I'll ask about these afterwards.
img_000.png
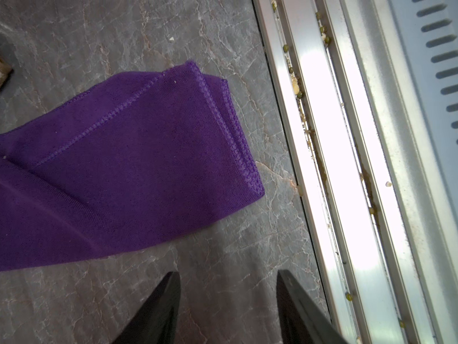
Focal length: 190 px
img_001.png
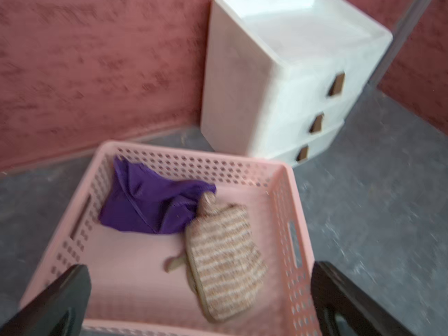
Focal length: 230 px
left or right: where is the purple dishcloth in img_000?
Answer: left
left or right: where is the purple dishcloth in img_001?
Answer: left
